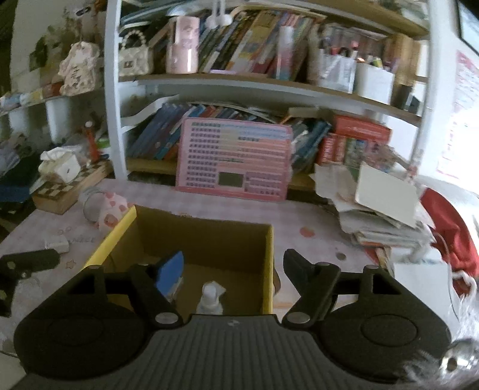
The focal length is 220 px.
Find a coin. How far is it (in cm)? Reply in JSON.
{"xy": [340, 256], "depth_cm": 44.5}
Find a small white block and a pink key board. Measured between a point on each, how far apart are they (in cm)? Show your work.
Small white block: at (58, 243), depth ≈ 36.7 cm
Pink key board: at (235, 159), depth ≈ 61.9 cm
Offset across the image ≈ 43.2 cm
Depth offset = 61.9 − 36.7 = 25.2 cm
Distance = √(offset across the image² + depth offset²) = √(43.2² + 25.2²) = 50.0 cm
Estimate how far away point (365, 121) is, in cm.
60.7
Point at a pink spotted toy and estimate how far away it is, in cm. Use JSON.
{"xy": [112, 210], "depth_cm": 43.8}
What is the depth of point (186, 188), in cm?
63.8
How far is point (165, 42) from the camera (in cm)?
52.1
